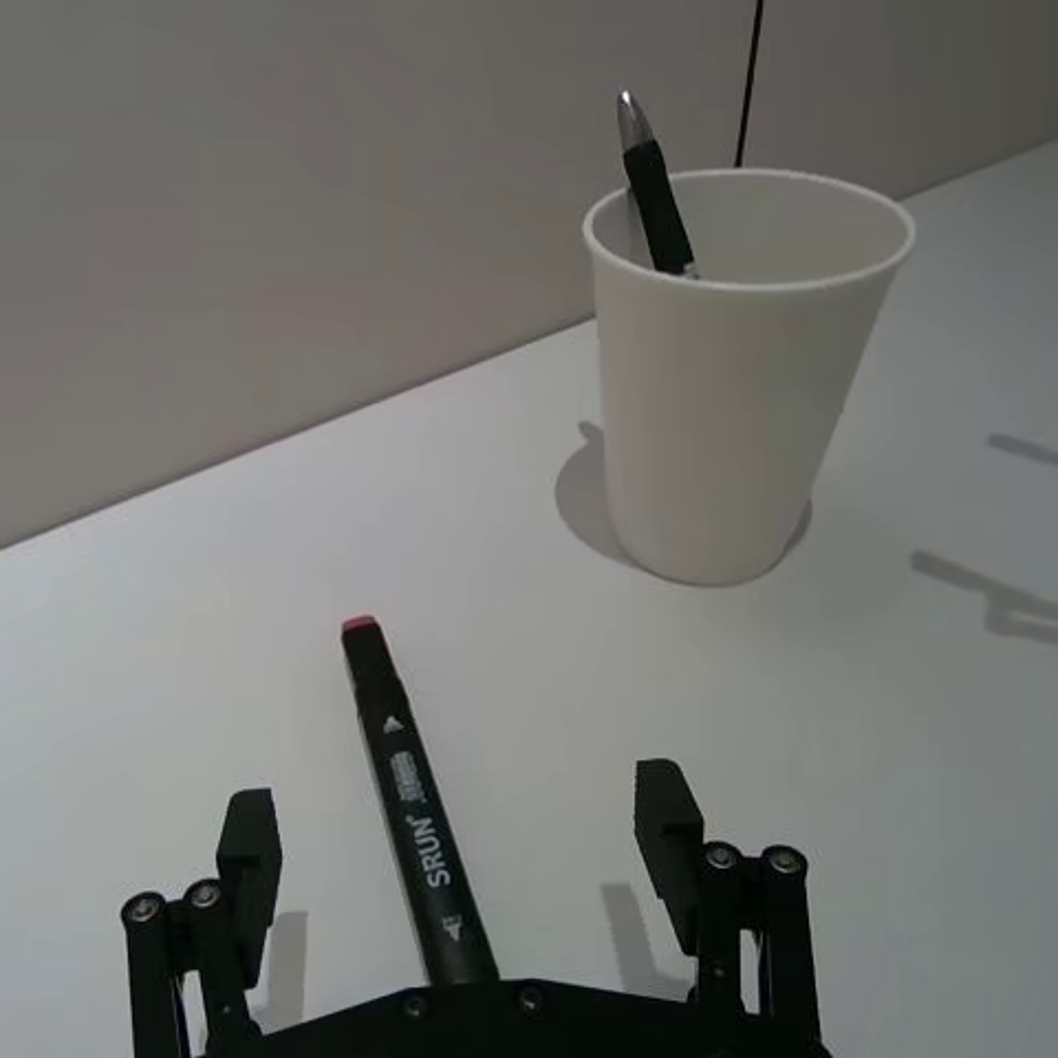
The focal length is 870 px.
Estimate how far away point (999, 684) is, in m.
0.256
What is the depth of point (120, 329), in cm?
32.3
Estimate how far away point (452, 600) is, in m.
0.280
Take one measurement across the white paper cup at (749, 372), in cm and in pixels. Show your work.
Physical size ≈ 12.7 cm
Edges: (749, 170), (749, 576)
Size in the image = 576 - 170 = 406 px
